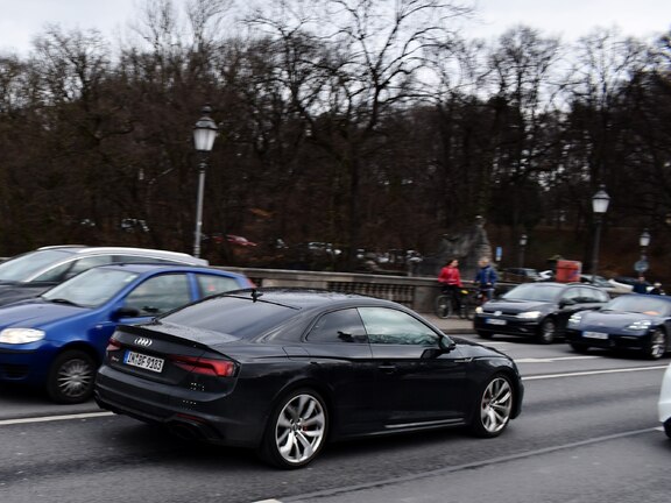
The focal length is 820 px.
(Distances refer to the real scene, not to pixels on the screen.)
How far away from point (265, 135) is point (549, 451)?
23.5 meters

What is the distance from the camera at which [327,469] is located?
6.55m

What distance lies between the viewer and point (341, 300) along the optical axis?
7222mm

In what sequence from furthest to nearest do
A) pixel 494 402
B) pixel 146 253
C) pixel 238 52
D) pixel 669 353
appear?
1. pixel 238 52
2. pixel 669 353
3. pixel 146 253
4. pixel 494 402

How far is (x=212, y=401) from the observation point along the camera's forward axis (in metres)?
6.01

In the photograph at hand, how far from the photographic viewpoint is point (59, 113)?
3081 cm

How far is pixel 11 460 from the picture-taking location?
6189mm

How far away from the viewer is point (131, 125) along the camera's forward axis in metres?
30.2

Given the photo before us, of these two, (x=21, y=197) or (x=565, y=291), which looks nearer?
(x=565, y=291)

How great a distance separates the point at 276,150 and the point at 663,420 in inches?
921

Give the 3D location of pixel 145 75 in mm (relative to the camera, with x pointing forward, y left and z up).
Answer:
(31876, 7349, 6810)

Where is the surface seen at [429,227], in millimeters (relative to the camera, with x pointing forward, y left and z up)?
(36216, -4124, 1050)

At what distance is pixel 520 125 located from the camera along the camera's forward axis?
5390 cm

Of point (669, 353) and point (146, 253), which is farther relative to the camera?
point (669, 353)

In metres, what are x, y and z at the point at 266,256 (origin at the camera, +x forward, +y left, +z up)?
(27.94, 2.35, -0.18)

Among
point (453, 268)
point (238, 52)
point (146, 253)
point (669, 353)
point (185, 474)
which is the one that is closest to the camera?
point (185, 474)

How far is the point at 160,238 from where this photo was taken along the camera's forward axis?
2757 cm

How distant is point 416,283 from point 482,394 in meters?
16.5

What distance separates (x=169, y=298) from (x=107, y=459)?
3.05m

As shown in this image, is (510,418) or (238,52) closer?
(510,418)

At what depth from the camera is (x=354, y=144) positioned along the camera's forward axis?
1124 inches

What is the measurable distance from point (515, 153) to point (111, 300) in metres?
50.3

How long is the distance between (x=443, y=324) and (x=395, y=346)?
14919 millimetres
